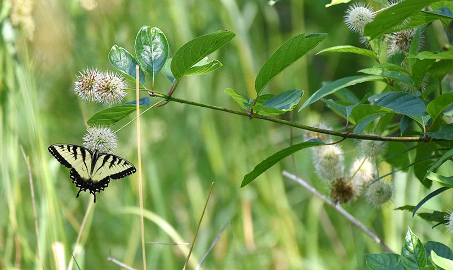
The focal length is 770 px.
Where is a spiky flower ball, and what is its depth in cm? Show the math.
Location: (329, 162)
Opposite edges: (328, 145), (330, 182)
Size in the image = √((330 − 328)² + (182 − 145)²) = 37 px
Physical size ≈ 3.6 cm
Depth = focal length × physical size ÷ size in the image = 770 × 3.6 ÷ 37 = 74.9 cm
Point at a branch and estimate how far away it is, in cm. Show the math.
Location: (298, 126)
Opposite edges: (154, 94), (440, 139)
Size in the image = √((440 − 154)² + (139 − 94)²) = 290 px
Physical size ≈ 23.0 cm
Depth = focal length × physical size ÷ size in the image = 770 × 23.0 ÷ 290 = 61.1 cm
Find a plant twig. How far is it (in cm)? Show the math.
Location: (338, 210)
Opposite edges: (283, 170), (394, 252)
Size in the image = √((394 − 283)² + (252 − 170)²) = 138 px
Physical size ≈ 14.3 cm
Depth = focal length × physical size ÷ size in the image = 770 × 14.3 ÷ 138 = 79.8 cm
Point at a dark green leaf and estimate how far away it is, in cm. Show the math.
Location: (278, 159)
Opposite edges: (240, 184), (316, 139)
Size in the image = √((316 − 240)² + (184 − 139)²) = 88 px
Physical size ≈ 7.0 cm
Depth = focal length × physical size ÷ size in the image = 770 × 7.0 ÷ 88 = 61.2 cm
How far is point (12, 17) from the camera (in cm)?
95.8
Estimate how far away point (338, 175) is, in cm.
76.4
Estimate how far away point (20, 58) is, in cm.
95.6
